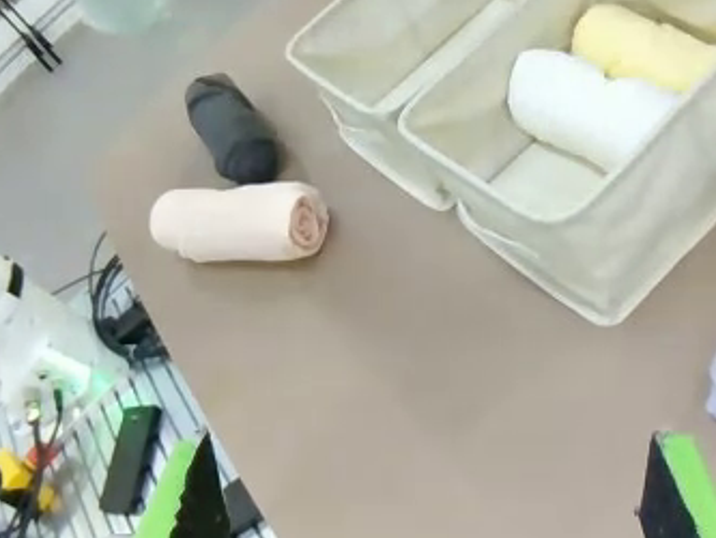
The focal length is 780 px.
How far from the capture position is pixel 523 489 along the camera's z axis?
57.2cm

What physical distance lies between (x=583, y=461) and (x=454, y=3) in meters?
0.568

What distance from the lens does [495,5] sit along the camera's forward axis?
2.957 ft

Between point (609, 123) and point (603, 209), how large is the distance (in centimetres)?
14.3

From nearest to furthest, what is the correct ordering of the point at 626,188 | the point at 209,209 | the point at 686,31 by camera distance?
the point at 626,188 → the point at 686,31 → the point at 209,209

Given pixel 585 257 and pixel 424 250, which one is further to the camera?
pixel 424 250

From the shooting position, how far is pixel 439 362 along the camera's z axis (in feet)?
2.210

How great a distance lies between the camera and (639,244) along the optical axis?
557 mm

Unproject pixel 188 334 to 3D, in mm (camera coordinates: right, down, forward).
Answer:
(-189, 73, 854)

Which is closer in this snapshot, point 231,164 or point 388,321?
point 388,321

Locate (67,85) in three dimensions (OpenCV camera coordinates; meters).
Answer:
(-1.477, -0.913, 3.698)

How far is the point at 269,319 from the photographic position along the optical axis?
2.636ft

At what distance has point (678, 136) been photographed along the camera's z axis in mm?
523

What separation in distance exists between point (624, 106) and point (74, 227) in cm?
262.7

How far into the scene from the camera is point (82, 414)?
1081 mm

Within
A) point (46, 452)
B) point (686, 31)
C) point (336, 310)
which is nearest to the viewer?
point (686, 31)

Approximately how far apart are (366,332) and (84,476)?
1.772 feet

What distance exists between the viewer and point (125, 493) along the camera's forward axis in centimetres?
94.9

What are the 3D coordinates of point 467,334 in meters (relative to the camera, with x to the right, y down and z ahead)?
(0.095, 0.057, 0.675)

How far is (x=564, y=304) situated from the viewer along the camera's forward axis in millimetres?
641

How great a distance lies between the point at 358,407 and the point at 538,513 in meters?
0.198

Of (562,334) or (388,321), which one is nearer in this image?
(562,334)

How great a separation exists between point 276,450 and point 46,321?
51.8 centimetres
